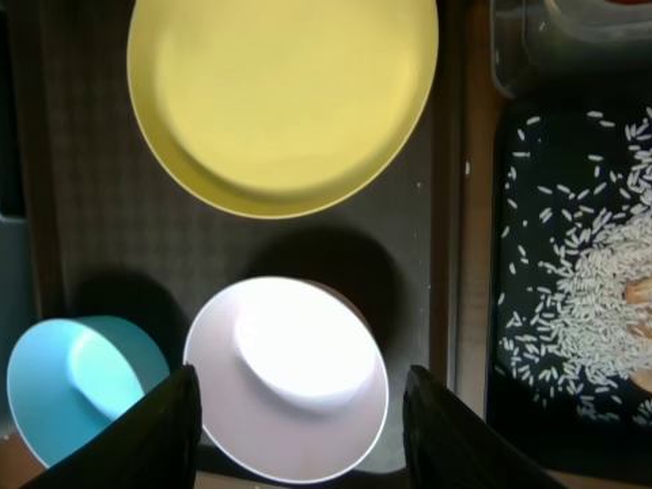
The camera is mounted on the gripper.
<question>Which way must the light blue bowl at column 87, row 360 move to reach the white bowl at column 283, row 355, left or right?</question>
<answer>right</answer>
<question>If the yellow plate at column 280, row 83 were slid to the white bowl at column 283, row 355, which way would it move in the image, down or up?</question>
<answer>down</answer>
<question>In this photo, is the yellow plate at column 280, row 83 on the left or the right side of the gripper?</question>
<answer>left</answer>
